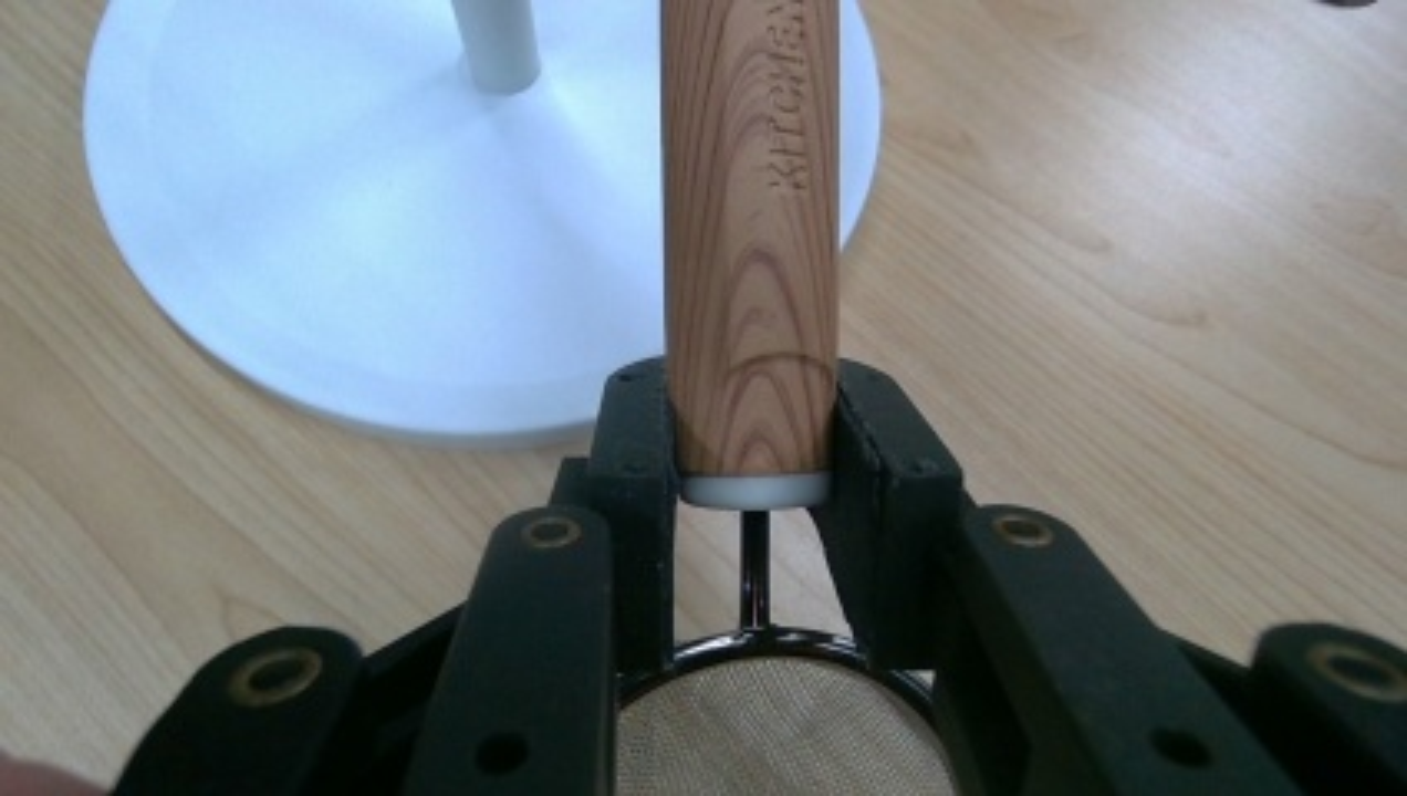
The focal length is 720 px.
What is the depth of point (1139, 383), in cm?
19.6
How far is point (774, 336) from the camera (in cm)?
9.0
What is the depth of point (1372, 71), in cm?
24.0
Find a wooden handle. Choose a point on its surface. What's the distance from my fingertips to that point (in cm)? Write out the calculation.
Where the fingertips would meet: at (758, 440), depth ≈ 11.2 cm
Wooden handle: at (748, 48), depth ≈ 8.5 cm
Forward = object depth - fingertip depth = 8.5 - 11.2 = -2.7 cm
Right of the fingertips ≈ -0.3 cm
Down from the fingertips ≈ -4.8 cm
Straight-line distance = √(forward² + right² + down²) = √((-2.7)² + (-0.3)² + (-4.8)²) = 5.5 cm
